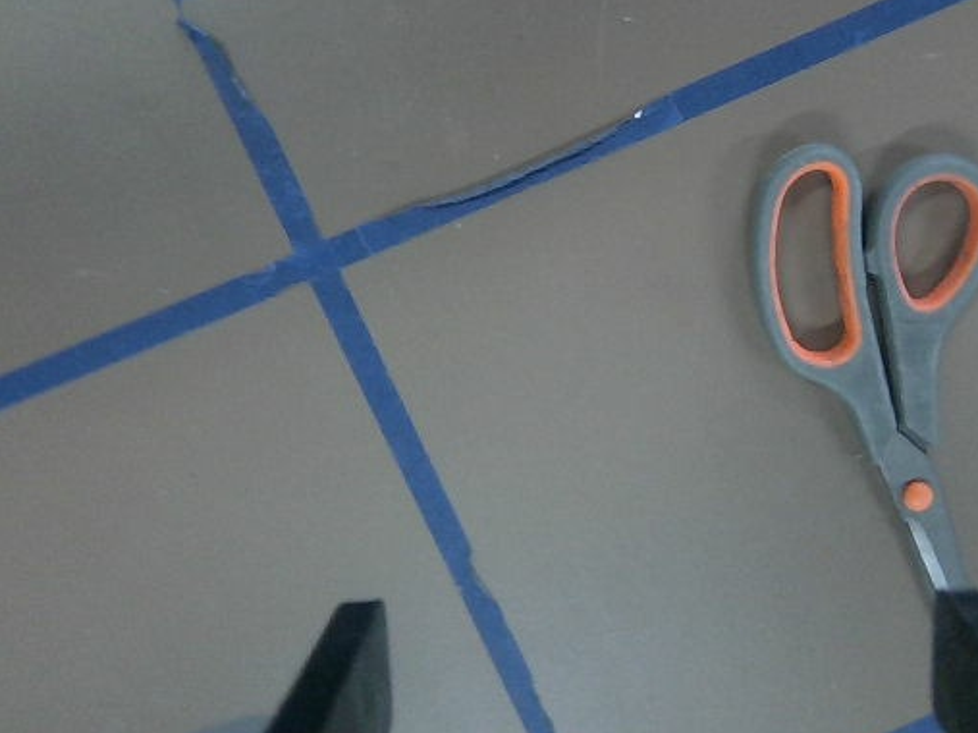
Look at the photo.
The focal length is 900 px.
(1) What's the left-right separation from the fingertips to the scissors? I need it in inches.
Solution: 3 in right, more or less.
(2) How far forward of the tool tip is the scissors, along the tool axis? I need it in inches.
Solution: Approx. 5 in.
